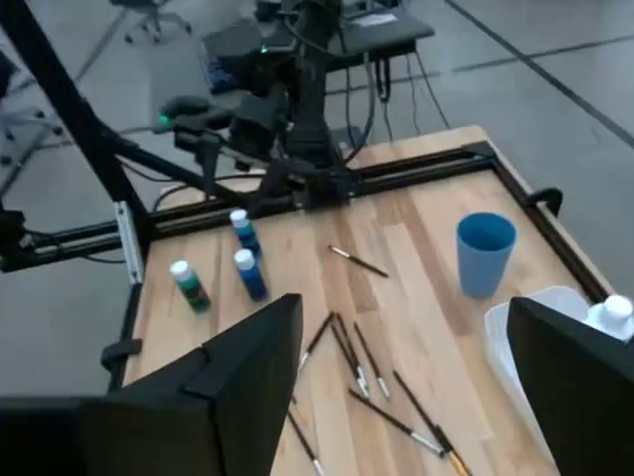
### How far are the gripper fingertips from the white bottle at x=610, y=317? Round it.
17 inches

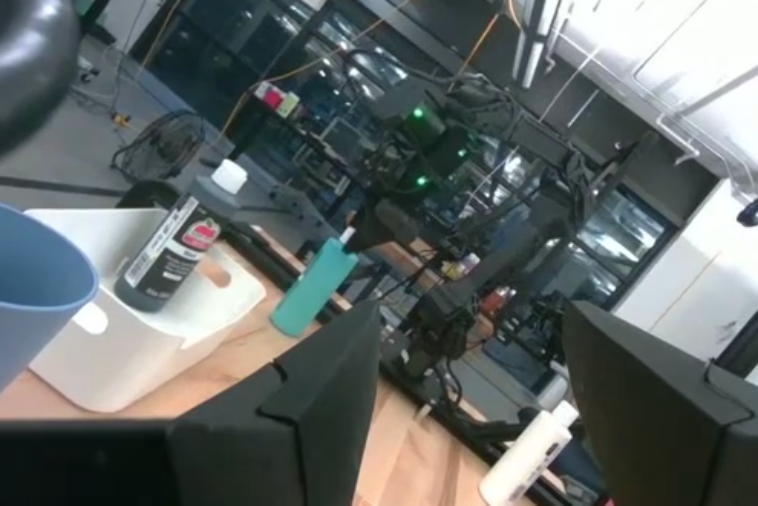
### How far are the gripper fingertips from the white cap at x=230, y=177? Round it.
17 inches

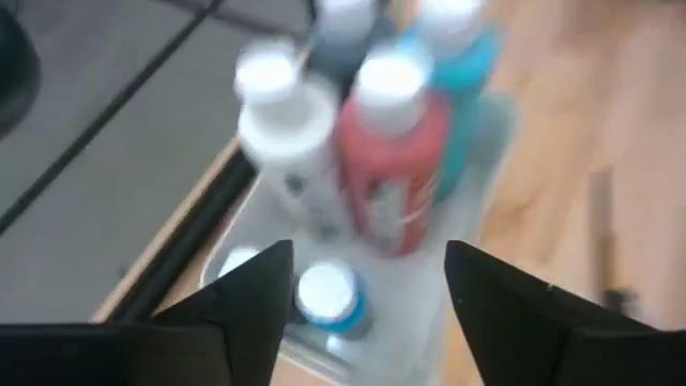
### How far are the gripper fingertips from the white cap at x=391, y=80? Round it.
3 inches

